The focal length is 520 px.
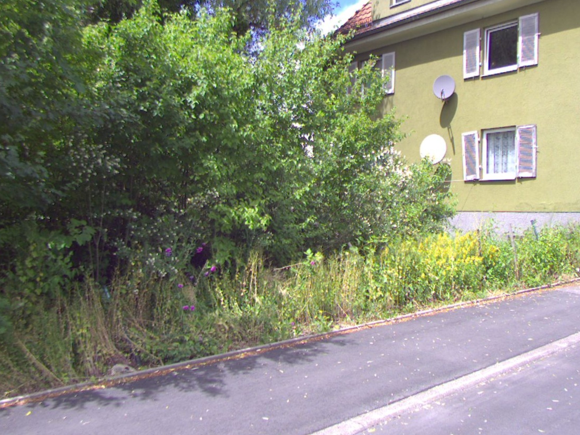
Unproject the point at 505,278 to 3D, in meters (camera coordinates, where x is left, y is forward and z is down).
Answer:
(-3.74, 9.22, 1.02)

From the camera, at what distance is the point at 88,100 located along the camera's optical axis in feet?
17.0

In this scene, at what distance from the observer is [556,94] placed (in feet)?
42.4

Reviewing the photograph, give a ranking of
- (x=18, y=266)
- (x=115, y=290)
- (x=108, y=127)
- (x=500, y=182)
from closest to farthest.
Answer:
(x=18, y=266)
(x=108, y=127)
(x=115, y=290)
(x=500, y=182)

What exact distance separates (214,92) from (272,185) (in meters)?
1.73

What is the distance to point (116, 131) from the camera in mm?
5965

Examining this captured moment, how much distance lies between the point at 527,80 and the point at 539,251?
198 inches

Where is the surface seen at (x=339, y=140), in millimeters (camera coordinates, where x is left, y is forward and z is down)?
(-805, 8555, -1215)

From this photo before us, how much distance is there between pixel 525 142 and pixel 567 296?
5639 mm

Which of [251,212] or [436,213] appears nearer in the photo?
[251,212]

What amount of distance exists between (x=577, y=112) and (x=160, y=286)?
10.9 metres

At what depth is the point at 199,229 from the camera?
6741mm

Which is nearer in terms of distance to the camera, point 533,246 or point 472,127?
point 533,246

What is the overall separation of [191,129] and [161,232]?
145cm

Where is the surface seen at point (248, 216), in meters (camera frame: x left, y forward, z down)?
(0.49, 6.06, 0.00)

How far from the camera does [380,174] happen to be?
383 inches

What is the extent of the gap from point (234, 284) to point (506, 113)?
10.4 meters

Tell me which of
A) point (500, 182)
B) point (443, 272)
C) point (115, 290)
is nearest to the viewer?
point (115, 290)

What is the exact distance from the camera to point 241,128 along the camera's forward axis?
643cm

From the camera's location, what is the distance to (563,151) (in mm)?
12815

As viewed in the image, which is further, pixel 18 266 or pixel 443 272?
pixel 443 272

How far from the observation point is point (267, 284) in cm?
656

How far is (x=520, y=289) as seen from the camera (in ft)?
29.8
